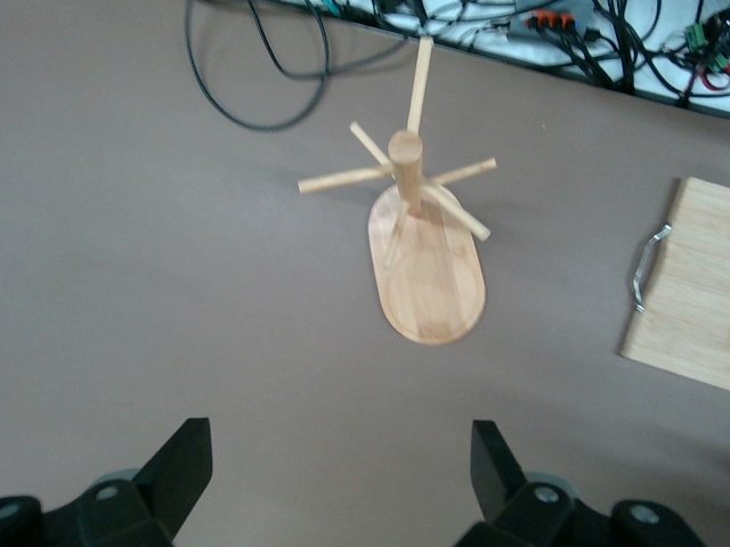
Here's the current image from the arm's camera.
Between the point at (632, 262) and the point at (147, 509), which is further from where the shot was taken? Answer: point at (632, 262)
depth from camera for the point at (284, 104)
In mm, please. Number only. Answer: 613
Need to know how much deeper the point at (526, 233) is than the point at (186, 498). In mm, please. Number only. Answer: 450
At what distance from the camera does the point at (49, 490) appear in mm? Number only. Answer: 656
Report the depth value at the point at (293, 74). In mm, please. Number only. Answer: 611
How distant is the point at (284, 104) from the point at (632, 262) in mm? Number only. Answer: 511
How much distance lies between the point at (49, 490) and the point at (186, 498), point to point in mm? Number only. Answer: 719
